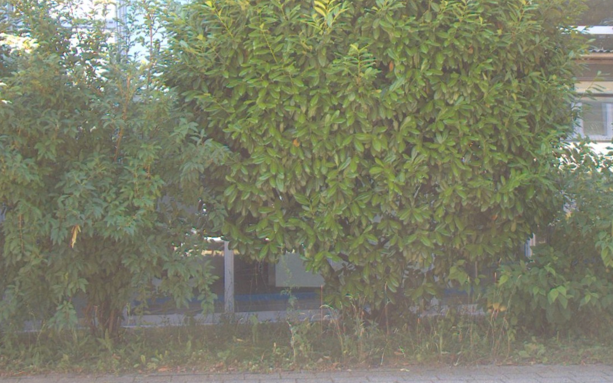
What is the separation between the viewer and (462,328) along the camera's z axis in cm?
786

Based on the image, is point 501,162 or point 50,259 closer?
point 50,259

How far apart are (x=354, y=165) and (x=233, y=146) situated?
3.88ft

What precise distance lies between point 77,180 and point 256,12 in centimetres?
164

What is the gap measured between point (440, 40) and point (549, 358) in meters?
2.38

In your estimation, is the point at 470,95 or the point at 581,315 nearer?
the point at 470,95

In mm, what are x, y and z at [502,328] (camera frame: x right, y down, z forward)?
(1547, 1039, 7273)

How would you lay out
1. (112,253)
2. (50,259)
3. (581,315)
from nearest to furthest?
1. (50,259)
2. (112,253)
3. (581,315)

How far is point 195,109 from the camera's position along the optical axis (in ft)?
24.3

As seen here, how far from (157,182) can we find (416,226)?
2017 millimetres

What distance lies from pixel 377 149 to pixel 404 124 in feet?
0.93

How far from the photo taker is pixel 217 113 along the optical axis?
6.81m

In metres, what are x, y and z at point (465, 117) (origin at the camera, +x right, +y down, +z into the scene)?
(1.16, -0.51, 6.66)

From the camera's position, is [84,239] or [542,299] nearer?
[84,239]

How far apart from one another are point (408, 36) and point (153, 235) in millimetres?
2269

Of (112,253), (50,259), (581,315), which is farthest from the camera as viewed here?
(581,315)

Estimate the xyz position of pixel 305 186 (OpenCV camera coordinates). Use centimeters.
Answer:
(0, -3, 682)

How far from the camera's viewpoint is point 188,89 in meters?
7.55

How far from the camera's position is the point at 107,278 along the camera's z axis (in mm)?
7155

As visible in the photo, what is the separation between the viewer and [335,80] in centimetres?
642

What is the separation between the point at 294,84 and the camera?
648 centimetres

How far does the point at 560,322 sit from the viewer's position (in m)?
6.97

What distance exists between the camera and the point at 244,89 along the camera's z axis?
6.74m
